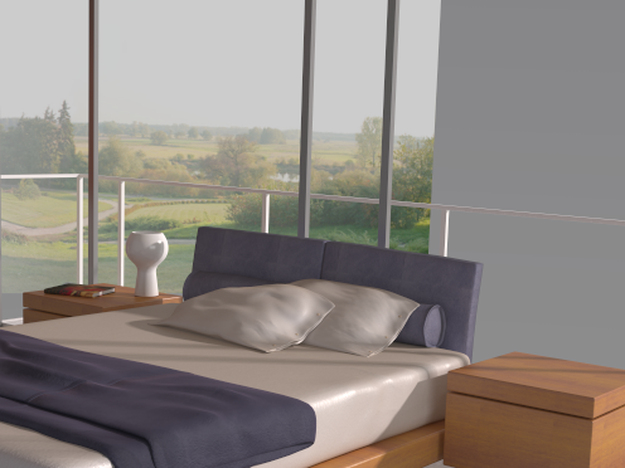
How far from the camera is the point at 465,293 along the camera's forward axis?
191 inches

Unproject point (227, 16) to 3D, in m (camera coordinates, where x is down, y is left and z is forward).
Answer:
(-4.69, 1.83, 24.60)

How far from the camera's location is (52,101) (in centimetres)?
2401

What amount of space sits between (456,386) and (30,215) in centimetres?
2086

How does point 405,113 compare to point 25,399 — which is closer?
point 25,399

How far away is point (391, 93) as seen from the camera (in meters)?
5.62

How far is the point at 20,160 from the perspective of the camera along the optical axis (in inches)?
945

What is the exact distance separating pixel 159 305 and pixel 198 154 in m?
19.2

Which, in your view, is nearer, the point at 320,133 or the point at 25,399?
the point at 25,399

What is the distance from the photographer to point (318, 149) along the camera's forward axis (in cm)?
2530

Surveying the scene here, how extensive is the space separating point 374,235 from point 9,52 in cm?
883

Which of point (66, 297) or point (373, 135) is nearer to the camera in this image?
point (66, 297)

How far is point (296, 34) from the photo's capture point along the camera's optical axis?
2494cm

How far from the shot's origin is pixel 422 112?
2574 cm

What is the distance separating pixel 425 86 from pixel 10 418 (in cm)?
2286

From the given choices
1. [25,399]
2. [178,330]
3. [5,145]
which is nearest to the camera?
[25,399]

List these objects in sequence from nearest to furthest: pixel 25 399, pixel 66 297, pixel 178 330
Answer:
pixel 25 399 < pixel 178 330 < pixel 66 297

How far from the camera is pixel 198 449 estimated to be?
337cm

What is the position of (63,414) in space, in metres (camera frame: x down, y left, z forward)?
(0.57, 0.78, 3.51)

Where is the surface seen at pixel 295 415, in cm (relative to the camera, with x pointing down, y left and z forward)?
(61, 6, 373)

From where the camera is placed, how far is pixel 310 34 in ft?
19.2

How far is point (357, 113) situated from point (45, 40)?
6.86m

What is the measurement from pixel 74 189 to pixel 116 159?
1.09 m
